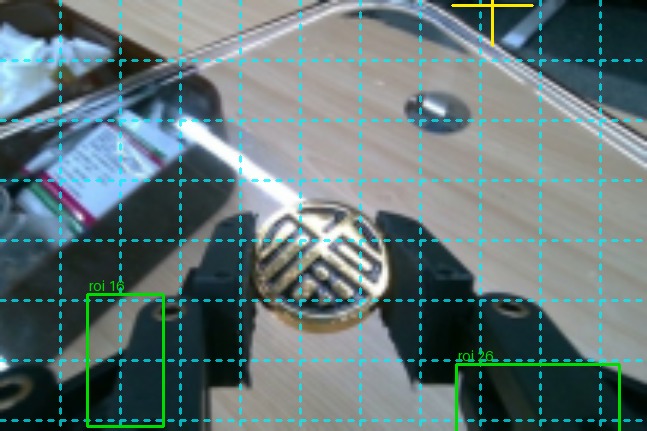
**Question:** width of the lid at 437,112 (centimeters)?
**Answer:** 5.0

